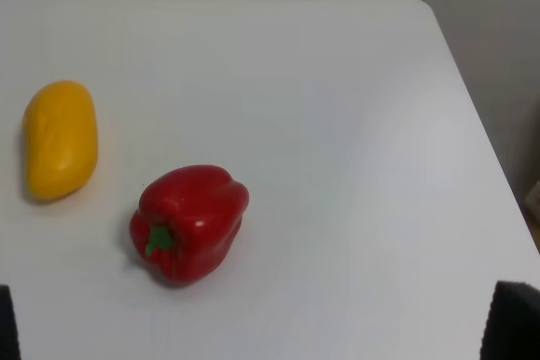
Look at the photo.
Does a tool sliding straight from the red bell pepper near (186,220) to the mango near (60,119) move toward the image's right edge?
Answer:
no
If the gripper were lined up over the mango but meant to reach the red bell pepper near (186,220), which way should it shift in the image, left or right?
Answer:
right
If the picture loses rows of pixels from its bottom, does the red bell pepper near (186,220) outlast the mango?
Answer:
no
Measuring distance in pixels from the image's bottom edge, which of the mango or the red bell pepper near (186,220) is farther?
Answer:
the mango
